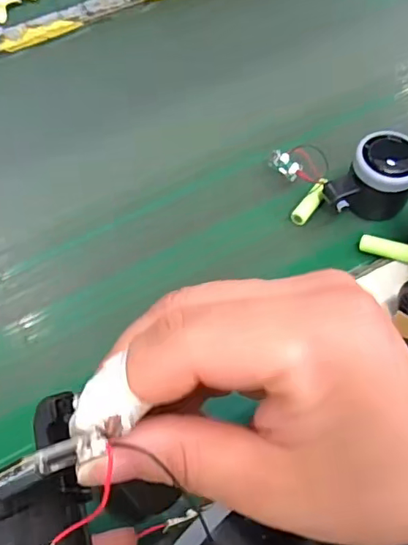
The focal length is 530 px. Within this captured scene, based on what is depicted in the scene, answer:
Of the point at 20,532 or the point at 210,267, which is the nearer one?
the point at 20,532

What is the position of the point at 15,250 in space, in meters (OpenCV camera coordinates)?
(-0.161, -0.017, 0.471)

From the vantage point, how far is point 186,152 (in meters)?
0.52

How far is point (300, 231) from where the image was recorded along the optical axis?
0.48 meters

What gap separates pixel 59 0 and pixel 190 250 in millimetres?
364

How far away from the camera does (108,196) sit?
0.49 m

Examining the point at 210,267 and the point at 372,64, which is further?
the point at 372,64

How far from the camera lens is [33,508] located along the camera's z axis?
147 millimetres

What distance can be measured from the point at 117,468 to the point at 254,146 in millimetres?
436

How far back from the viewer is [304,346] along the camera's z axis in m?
0.11

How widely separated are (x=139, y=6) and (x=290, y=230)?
0.34m

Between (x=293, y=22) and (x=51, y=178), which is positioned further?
(x=293, y=22)

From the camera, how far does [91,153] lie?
50.2 cm

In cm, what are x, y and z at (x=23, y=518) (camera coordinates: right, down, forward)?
(-5.0, 6.9, 14.3)

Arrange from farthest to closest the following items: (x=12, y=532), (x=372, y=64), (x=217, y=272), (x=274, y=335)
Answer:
(x=372, y=64) > (x=217, y=272) > (x=12, y=532) > (x=274, y=335)

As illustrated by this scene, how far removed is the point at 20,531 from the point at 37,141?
0.42m

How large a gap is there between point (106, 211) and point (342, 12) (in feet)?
1.21

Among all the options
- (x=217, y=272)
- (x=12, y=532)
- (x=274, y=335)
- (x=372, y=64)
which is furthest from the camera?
(x=372, y=64)

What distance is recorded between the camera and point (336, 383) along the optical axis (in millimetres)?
111

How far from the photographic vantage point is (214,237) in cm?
48.4

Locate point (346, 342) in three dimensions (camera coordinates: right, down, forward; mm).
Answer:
(31, 15, 111)

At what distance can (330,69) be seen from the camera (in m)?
0.59

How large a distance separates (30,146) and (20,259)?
0.348 feet
